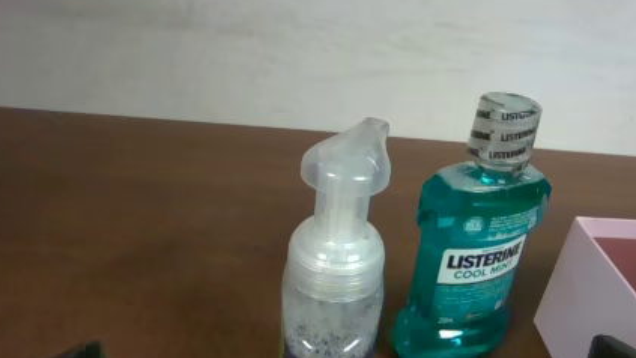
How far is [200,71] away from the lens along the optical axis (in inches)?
23.53

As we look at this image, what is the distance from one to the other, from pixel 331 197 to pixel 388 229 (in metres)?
0.27

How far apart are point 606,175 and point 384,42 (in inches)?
12.39

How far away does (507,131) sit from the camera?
229mm

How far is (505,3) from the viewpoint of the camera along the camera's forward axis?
547 mm

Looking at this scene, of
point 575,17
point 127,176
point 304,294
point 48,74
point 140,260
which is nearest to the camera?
point 304,294

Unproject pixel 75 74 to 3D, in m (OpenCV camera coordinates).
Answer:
(-0.287, -0.124, 0.604)

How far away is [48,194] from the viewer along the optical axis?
462 mm

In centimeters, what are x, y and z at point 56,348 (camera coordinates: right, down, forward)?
(-16.1, 10.5, 30.8)

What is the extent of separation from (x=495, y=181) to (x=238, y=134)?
40.9 centimetres

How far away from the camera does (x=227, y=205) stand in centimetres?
46.4

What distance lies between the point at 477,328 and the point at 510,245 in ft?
0.21

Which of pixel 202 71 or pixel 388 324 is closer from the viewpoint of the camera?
pixel 388 324

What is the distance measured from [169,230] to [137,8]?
0.937 ft

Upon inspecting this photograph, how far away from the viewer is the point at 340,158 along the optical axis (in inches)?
7.32

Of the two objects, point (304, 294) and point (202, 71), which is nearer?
point (304, 294)

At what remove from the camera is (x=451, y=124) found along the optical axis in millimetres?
617

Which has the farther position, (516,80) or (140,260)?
(516,80)

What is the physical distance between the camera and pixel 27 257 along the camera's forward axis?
0.38m

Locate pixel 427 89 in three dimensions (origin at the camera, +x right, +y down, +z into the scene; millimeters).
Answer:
(136, -110, 598)

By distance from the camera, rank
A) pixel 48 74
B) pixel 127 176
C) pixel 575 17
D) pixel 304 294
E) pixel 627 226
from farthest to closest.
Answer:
pixel 48 74 > pixel 575 17 > pixel 127 176 > pixel 627 226 > pixel 304 294

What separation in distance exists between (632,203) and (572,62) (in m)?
0.18

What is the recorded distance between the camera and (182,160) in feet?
1.76
